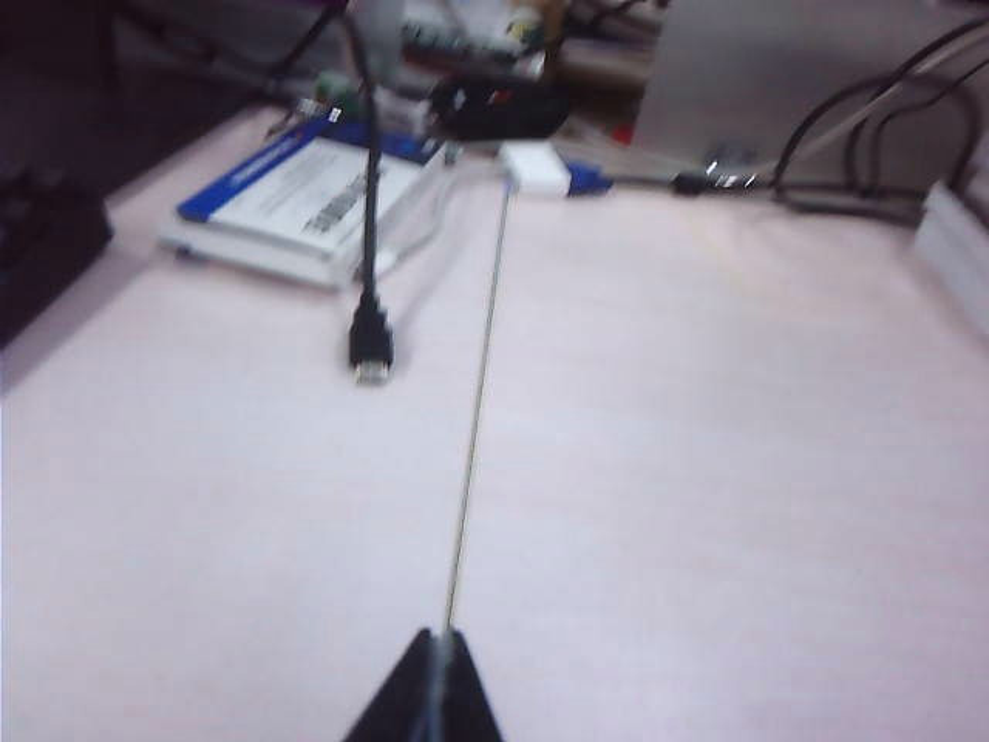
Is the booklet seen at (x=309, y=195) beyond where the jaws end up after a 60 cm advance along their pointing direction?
no
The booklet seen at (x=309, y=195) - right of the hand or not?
no
